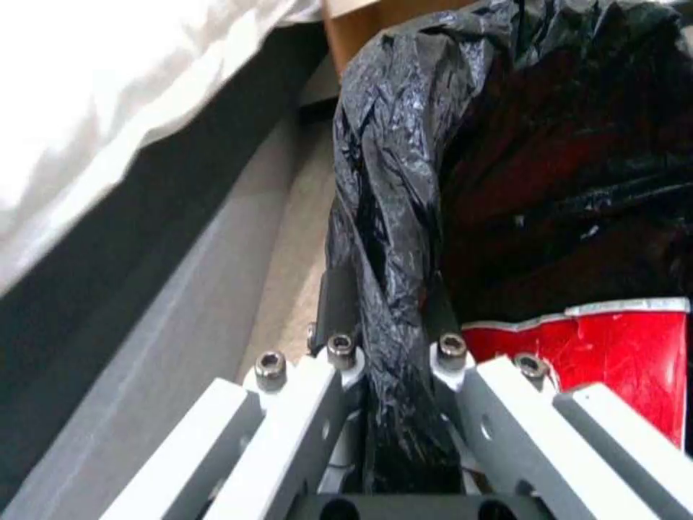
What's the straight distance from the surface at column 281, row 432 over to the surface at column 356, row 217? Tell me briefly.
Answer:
2.3 inches
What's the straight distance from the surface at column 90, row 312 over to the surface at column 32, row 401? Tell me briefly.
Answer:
2.9 inches
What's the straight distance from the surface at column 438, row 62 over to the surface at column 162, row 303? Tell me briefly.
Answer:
16.3 inches
